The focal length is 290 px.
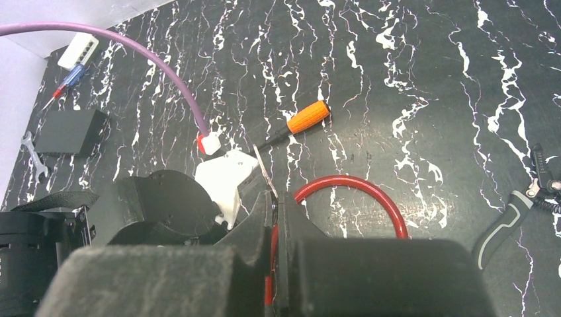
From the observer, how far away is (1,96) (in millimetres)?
729

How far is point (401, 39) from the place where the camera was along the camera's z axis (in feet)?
1.394

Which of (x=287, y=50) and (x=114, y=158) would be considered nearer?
(x=287, y=50)

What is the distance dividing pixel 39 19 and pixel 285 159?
771 millimetres

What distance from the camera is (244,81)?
0.508m

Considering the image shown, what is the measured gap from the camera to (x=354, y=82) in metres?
0.428

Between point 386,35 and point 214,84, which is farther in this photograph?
point 214,84

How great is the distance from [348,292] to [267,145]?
417 millimetres

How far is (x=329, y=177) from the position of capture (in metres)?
0.384

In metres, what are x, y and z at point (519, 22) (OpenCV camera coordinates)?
(0.312, -0.183, 0.371)

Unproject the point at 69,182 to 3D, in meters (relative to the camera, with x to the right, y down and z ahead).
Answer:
(-0.440, 0.044, 0.589)

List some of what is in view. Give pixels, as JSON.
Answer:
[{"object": "thin silver key", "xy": [263, 168]}]

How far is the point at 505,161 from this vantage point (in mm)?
325

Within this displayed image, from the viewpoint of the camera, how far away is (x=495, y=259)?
0.297m

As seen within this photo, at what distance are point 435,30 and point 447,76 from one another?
80mm

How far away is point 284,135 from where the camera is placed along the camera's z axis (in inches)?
16.87

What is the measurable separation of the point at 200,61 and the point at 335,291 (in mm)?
603
